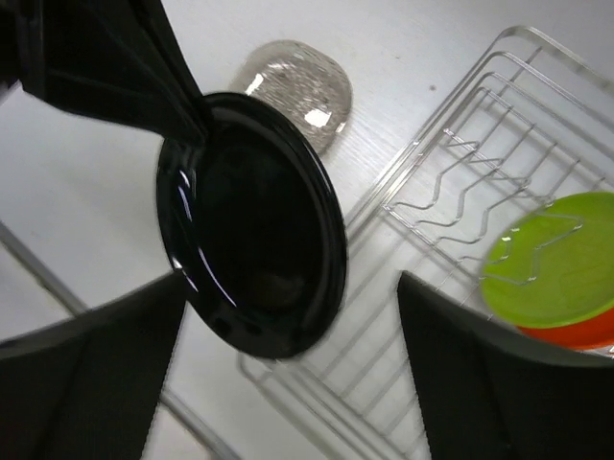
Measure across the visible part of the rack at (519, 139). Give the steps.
True size: about 52.5 cm
Opposite edges: (310, 438), (594, 72)
Size in pixels = sqrt((594 - 310)^2 + (438 - 72)^2) = 463 px
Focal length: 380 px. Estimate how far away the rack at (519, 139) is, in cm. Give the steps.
Depth = focal length * true size / size in pixels = 380 * 52.5 / 463 = 43.1 cm
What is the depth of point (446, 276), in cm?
42.4
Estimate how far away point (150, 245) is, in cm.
47.0
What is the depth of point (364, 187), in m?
0.442
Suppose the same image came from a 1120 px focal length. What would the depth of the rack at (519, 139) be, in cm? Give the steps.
Depth = focal length * true size / size in pixels = 1120 * 52.5 / 463 = 127.0 cm
